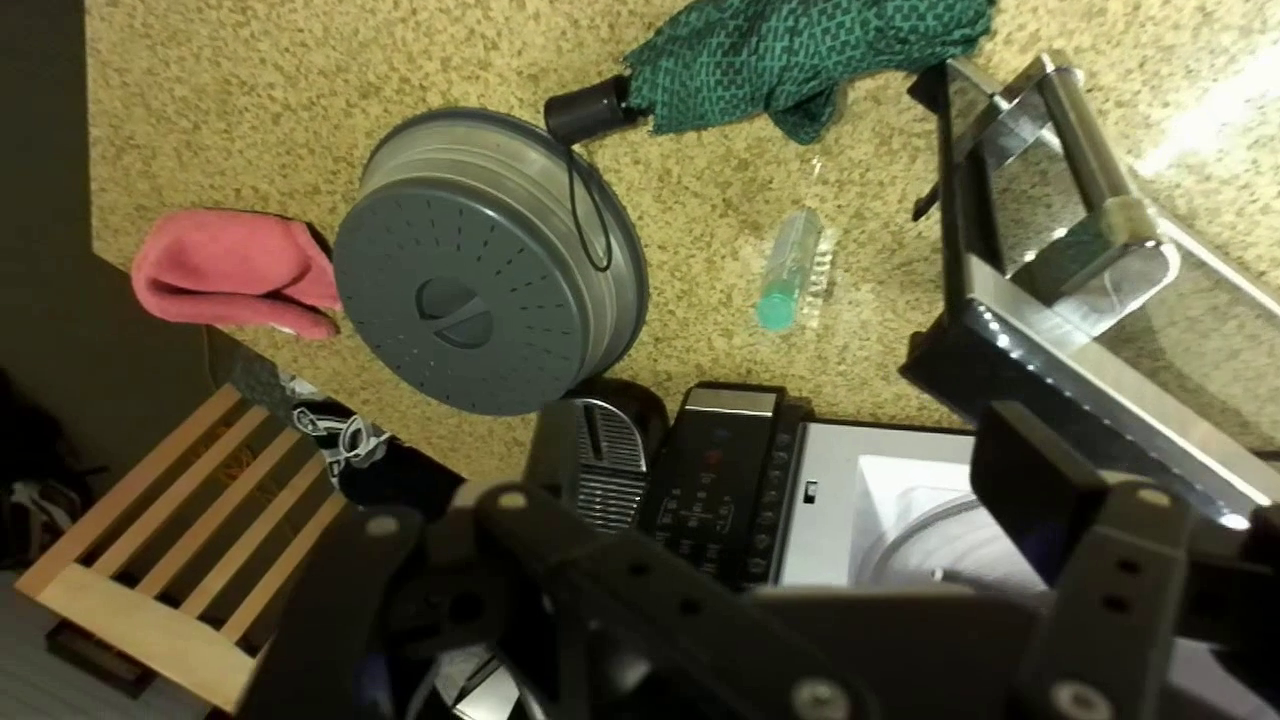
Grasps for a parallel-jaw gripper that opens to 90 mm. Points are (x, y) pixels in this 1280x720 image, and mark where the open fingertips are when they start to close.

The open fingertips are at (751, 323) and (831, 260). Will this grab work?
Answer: Yes

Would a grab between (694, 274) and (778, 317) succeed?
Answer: No

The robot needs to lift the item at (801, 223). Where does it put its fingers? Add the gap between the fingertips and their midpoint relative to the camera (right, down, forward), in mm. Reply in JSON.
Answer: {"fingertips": [[746, 275], [820, 294]], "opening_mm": 48, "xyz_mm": [87, -48, 460]}

